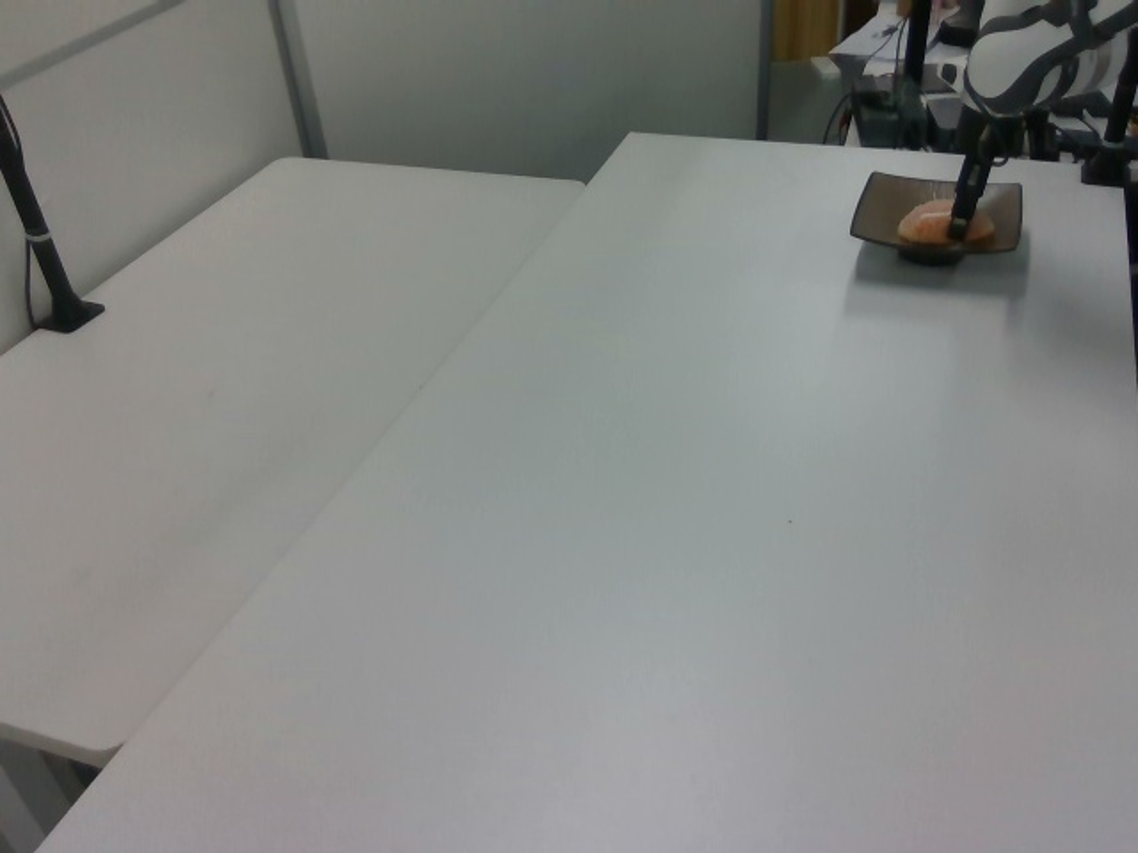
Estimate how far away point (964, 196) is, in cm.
136.3
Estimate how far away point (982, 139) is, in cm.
133.8
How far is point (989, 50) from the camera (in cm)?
116.3
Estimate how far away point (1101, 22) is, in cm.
105.7
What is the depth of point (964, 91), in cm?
132.9
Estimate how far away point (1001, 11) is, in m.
1.24
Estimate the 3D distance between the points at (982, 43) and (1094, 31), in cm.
13.1
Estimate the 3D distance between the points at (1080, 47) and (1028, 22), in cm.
6.7
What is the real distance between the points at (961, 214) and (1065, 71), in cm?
25.8
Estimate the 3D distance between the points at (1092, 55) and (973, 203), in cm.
23.9
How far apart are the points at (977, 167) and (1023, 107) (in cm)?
19.3
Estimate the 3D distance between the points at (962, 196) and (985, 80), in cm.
21.3
